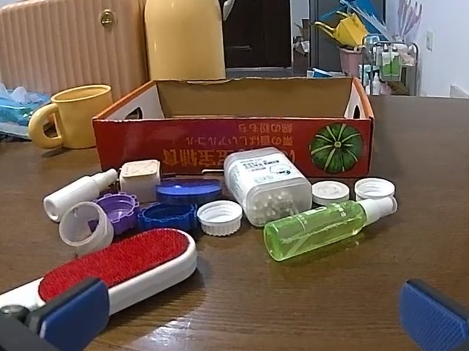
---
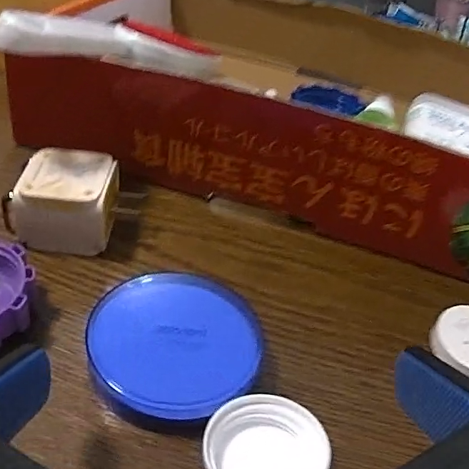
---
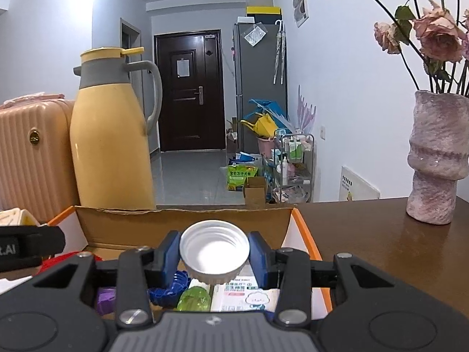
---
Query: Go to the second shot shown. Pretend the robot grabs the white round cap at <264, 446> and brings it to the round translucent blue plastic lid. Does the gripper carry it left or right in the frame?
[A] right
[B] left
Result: B
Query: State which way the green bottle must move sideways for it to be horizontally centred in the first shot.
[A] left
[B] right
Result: A
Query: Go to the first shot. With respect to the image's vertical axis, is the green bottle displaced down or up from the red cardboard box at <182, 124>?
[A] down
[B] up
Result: A
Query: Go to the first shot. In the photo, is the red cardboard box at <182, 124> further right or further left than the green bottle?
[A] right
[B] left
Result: B
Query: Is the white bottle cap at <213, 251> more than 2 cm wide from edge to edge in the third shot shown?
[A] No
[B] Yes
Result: B
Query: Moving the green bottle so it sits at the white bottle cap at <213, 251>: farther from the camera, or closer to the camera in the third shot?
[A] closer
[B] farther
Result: A
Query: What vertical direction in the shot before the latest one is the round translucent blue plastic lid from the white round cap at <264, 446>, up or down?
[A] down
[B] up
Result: B
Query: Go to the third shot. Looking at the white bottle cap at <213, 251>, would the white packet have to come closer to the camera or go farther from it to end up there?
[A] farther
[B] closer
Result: B
